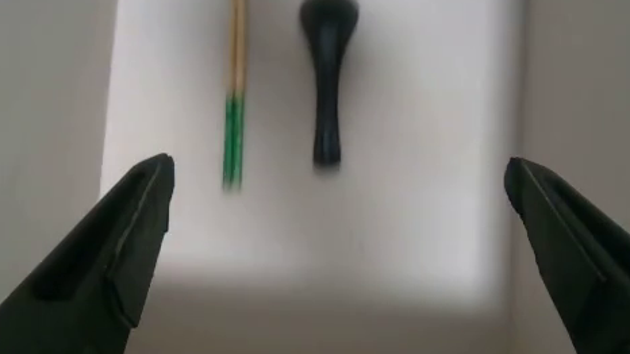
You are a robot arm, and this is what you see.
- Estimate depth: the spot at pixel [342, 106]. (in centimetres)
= 36.2
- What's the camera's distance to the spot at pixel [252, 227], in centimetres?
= 36.0
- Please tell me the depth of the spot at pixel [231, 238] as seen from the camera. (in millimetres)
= 360
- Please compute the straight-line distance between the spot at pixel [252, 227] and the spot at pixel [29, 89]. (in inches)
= 7.2
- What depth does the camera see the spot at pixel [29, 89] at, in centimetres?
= 26.9
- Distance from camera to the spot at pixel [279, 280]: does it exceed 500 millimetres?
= no
